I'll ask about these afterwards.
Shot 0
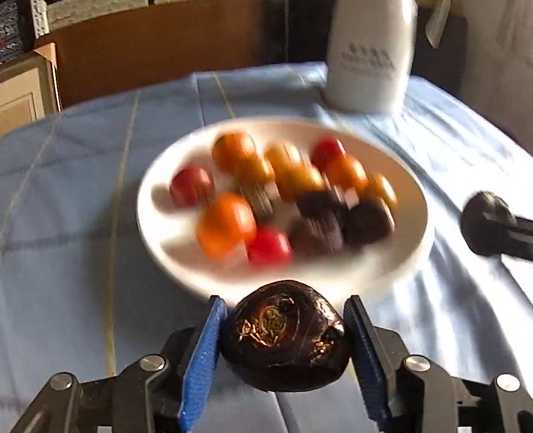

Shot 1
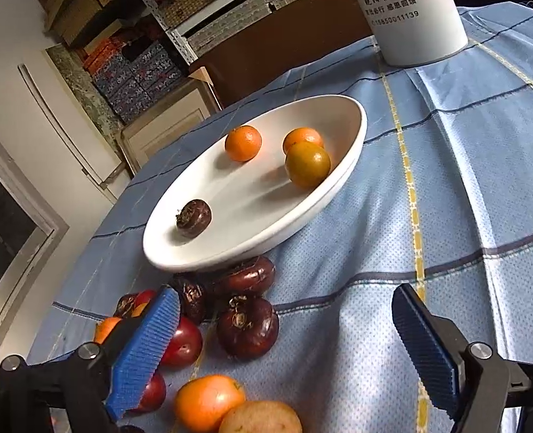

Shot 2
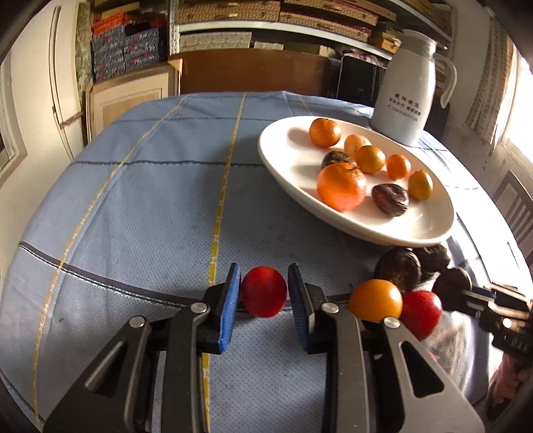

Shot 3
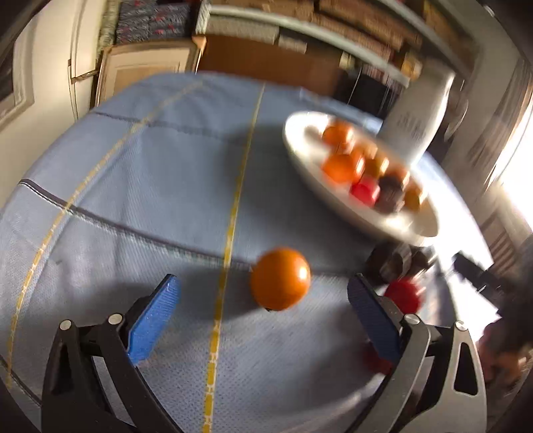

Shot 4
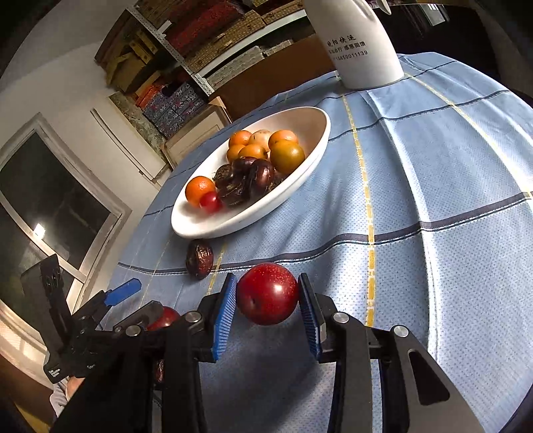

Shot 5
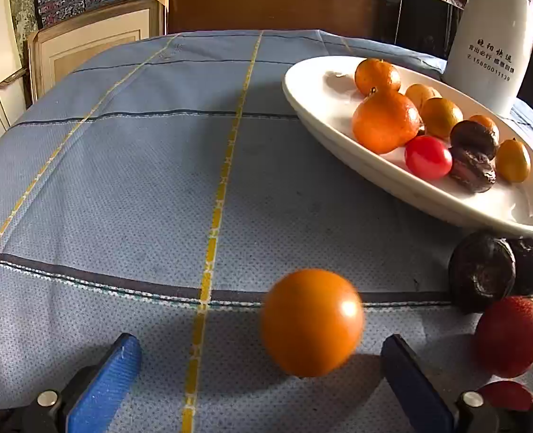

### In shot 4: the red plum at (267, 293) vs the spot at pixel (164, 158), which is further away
The farther one is the spot at pixel (164, 158).

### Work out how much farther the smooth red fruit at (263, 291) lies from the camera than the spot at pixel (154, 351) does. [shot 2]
Estimated 4.8 centimetres.

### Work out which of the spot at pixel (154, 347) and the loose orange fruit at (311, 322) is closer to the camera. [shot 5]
The loose orange fruit at (311, 322) is in front.

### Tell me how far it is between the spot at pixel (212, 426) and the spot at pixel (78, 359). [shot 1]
About 9.9 centimetres, straight-line.

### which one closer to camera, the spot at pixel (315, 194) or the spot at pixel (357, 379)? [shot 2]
The nearer one is the spot at pixel (357, 379).

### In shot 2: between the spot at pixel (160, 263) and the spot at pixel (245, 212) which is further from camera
The spot at pixel (245, 212) is further.

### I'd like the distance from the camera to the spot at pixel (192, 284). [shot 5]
About 12.7 centimetres.

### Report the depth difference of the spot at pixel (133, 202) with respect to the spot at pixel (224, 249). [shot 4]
It's 100.3 centimetres deeper.

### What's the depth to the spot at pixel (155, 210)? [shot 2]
I'd say 17.8 centimetres.

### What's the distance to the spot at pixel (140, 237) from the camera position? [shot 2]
The depth is 15.6 centimetres.

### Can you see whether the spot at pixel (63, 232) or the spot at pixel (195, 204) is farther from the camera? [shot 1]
The spot at pixel (63, 232).

